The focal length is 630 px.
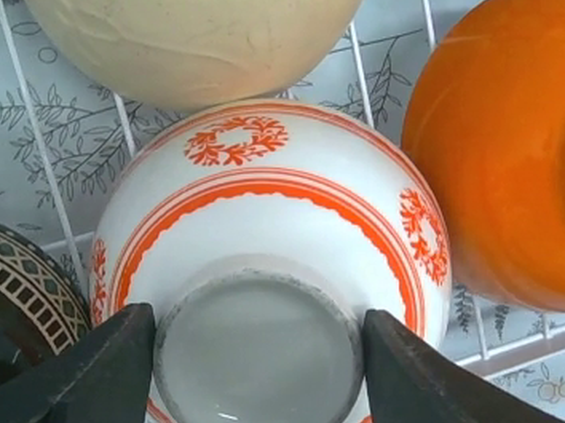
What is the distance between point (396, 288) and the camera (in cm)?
15.3

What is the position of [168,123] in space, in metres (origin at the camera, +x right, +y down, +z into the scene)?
(-0.044, -0.033, 0.241)

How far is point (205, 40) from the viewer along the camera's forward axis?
15.1cm

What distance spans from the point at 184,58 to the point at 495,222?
0.312ft

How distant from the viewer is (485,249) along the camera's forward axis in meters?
0.182

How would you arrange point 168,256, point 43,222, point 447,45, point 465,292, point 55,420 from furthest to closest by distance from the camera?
point 465,292
point 43,222
point 447,45
point 168,256
point 55,420

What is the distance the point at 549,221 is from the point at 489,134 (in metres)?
0.029

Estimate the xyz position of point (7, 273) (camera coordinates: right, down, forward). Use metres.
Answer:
(-0.070, 0.016, 0.156)

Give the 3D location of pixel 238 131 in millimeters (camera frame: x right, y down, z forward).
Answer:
(-11, -20, 161)

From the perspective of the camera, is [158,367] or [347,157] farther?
[347,157]

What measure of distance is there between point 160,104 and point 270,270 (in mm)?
69

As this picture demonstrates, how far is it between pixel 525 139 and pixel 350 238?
6.1cm

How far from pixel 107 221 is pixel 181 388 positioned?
54 millimetres

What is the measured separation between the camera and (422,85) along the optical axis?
20.4cm

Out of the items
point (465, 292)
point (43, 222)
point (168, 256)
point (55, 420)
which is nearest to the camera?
point (55, 420)

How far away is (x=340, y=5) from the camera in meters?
0.160

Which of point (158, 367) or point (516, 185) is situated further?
point (516, 185)

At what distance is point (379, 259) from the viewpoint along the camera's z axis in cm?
15.1

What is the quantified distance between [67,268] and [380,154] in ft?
0.441

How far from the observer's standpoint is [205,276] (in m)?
0.137

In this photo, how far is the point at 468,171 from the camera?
0.180 metres

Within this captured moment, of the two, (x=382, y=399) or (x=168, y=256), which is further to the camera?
(x=168, y=256)

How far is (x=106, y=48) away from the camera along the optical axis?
156 mm
